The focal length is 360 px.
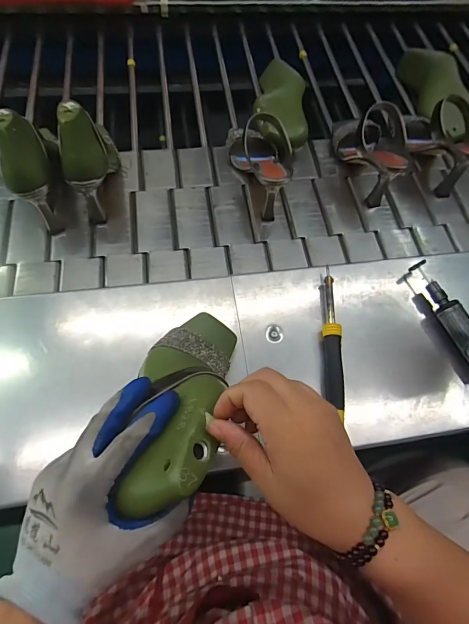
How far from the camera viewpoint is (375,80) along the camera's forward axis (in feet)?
2.755

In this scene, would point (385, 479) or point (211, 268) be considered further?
point (385, 479)

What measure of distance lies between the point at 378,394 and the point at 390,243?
280 mm

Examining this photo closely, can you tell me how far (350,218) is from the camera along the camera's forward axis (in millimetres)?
655

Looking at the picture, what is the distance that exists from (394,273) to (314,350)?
0.178m

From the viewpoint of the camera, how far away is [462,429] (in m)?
0.437

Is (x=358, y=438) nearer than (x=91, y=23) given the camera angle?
Yes

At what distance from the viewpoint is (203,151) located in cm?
67.0

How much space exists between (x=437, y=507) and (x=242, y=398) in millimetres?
388

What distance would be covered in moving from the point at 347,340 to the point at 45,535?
375 mm

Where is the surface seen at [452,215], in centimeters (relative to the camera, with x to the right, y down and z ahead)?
(40.1, -17.7, 65.8)

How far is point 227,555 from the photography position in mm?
451

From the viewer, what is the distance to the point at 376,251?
595mm

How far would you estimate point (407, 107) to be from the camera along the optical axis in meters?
0.803

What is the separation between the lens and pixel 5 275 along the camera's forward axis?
1.730 feet

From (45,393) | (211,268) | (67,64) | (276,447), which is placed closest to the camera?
(276,447)

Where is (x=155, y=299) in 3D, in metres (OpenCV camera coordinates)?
(-0.105, -0.016, 0.474)

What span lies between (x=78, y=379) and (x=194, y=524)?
27.3 cm

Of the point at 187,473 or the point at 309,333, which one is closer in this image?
the point at 187,473

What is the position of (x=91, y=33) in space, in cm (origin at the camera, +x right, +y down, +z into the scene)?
(-32.4, -63.1, 81.2)

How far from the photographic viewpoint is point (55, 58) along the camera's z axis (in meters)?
0.768

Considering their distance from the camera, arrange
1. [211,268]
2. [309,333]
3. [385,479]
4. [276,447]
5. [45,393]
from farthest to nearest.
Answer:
[385,479]
[211,268]
[309,333]
[45,393]
[276,447]

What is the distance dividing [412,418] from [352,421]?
0.245 feet
